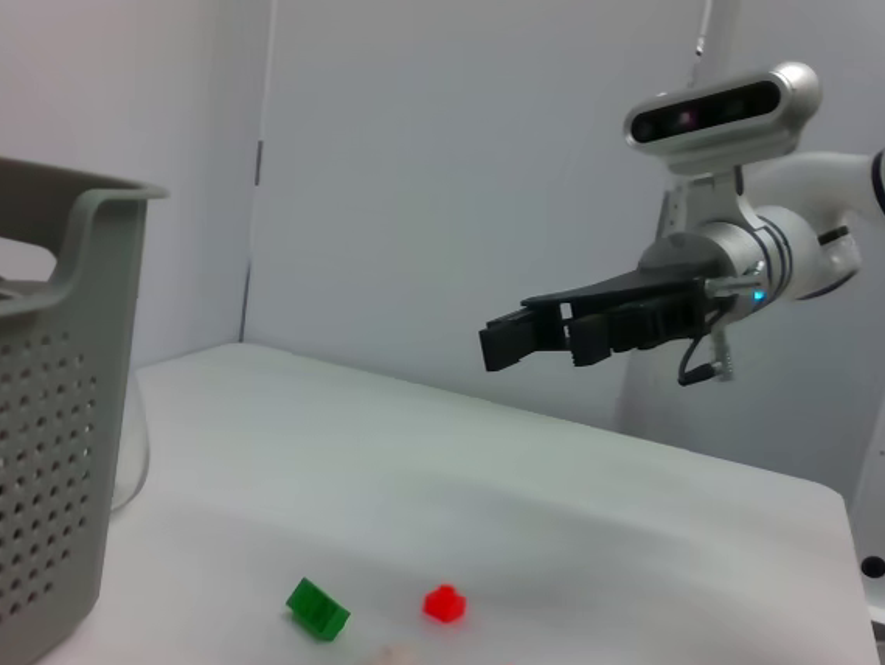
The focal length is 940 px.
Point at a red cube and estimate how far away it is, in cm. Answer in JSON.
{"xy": [444, 605], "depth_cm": 47.9}
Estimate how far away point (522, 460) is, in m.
0.753
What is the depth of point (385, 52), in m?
0.903
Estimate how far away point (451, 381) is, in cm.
94.5
